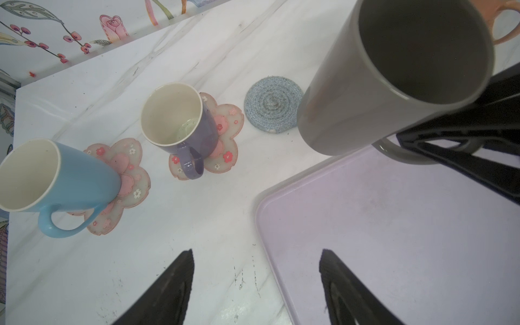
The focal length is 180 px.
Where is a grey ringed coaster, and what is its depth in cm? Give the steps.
Position in the image: (271, 109)
Opposite edges: (266, 131), (278, 76)
Apparent size = sqrt((278 - 266)^2 + (131 - 76)^2) = 56 px
True size ≈ 10.4 cm
Depth = focal length * true size / apparent size = 180 * 10.4 / 56 = 33.4 cm
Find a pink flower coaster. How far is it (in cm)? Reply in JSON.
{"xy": [132, 174], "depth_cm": 31.5}
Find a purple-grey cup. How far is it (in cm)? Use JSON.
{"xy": [182, 126], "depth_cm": 31.8}
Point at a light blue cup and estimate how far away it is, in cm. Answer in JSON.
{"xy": [70, 180], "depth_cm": 22.3}
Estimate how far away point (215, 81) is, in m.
0.353
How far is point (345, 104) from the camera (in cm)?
11.7
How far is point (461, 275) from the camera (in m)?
0.231
